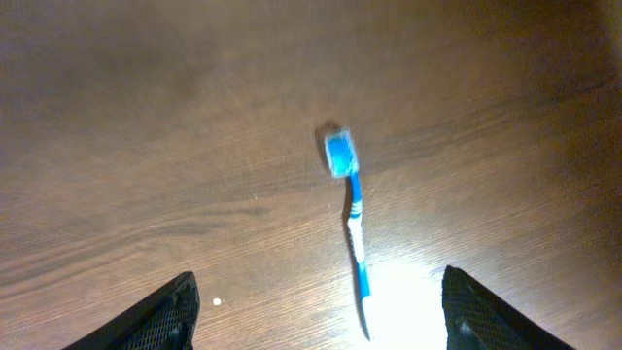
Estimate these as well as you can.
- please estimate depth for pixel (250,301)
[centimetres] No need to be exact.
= 27
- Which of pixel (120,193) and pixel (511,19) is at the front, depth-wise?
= pixel (120,193)
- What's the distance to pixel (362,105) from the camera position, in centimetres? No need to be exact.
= 28
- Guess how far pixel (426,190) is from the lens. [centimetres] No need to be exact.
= 29
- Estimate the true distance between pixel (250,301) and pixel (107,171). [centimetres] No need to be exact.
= 16
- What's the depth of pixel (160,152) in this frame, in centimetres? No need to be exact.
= 26
